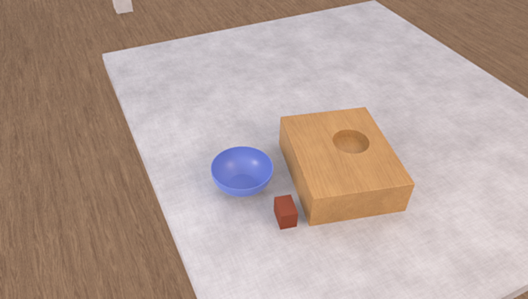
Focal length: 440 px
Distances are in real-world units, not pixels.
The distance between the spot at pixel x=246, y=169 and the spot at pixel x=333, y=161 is 5 in.
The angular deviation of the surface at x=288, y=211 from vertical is 89°.
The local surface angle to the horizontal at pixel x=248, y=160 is 52°.
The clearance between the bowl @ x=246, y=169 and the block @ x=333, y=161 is 1 in.
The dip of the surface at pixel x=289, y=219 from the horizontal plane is 90°.
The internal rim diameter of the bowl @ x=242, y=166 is 3 in.
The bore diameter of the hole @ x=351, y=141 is 2 in.
